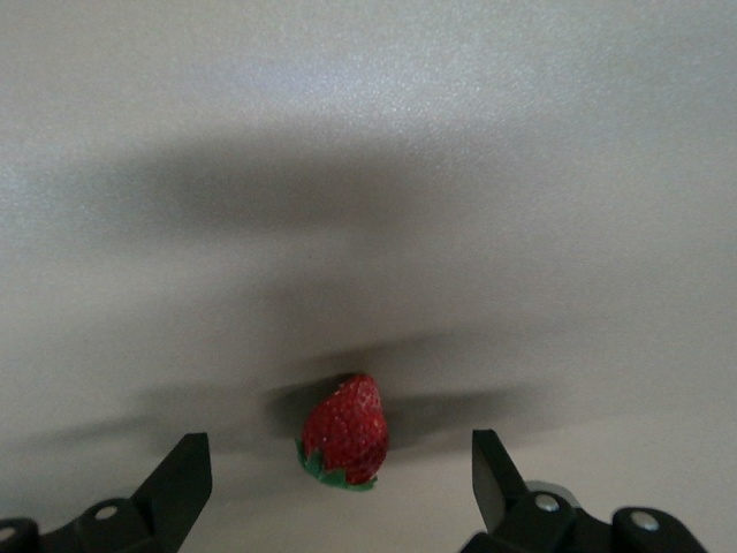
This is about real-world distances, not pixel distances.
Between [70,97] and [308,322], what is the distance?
0.105 meters

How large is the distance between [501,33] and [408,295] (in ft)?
0.294

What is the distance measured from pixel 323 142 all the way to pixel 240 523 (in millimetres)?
163

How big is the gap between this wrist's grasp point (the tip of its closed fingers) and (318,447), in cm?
1.2

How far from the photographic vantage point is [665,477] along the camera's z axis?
0.187m

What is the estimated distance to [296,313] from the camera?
0.163 m

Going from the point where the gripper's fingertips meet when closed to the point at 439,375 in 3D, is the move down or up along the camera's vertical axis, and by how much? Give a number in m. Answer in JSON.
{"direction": "up", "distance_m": 0.022}

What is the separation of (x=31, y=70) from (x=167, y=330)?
0.092 metres

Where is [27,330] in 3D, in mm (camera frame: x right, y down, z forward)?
(-127, 19, 163)

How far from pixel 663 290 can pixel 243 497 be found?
0.610ft

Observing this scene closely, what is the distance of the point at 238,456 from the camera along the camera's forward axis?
182 millimetres

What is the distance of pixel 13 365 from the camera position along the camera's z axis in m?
0.167

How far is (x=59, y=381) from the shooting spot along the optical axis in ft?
0.555

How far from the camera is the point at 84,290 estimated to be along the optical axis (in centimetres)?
15.9

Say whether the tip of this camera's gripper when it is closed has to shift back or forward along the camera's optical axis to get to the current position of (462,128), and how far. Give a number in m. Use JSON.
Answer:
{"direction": "back", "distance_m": 0.019}

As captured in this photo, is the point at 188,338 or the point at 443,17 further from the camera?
the point at 188,338

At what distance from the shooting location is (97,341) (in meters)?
0.165

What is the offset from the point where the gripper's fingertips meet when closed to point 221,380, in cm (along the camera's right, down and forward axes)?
(-4.7, -2.0, 0.7)

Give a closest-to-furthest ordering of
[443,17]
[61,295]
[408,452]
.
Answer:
[443,17]
[61,295]
[408,452]

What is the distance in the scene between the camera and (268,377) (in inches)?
6.74

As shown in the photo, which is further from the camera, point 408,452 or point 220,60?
point 408,452

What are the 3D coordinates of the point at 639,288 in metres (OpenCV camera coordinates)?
(0.098, 0.004, 0.162)

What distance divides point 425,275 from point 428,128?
5.0cm

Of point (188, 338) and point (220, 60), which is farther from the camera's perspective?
point (188, 338)

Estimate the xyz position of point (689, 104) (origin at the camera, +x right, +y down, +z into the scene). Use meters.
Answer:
(0.103, -0.056, 0.143)

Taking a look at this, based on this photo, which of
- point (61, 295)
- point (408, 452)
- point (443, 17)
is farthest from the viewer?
point (408, 452)

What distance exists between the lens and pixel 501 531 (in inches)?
3.62
